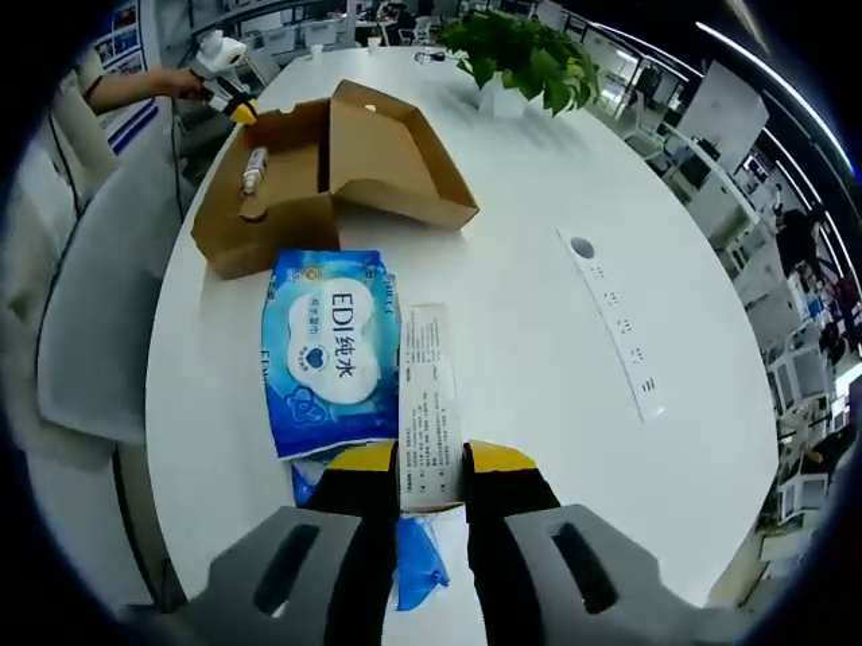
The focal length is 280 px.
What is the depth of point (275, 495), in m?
0.184
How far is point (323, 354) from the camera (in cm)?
20.7
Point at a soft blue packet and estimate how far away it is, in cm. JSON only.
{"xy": [330, 315], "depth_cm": 22.4}
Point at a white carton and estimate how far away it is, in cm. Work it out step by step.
Location: (428, 429)
Endpoints: (399, 408), (457, 408)
Apparent size = 457 - 399 = 58 px
Actual size ≈ 2.4 cm
Depth = focal length * actual size / apparent size = 280 * 2.4 / 58 = 11.6 cm
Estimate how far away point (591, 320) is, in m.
0.302
